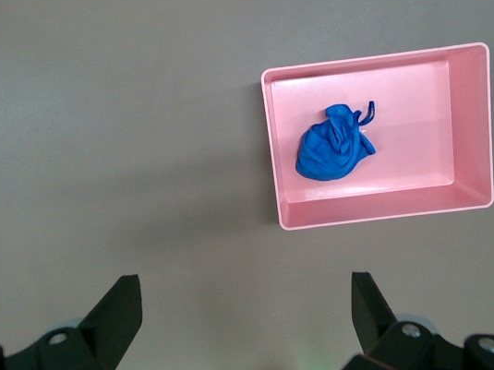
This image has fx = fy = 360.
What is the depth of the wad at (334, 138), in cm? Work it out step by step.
Real size: about 12.4 cm
Opposite edges: (334, 104), (336, 179)
Size in pixels = sqrt((336 - 334)^2 + (179 - 104)^2) = 75 px
Distance from the camera = focal length * real size / size in pixels = 360 * 12.4 / 75 = 59.5 cm
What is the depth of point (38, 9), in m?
0.59
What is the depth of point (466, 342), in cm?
9.9
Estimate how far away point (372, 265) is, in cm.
65.0
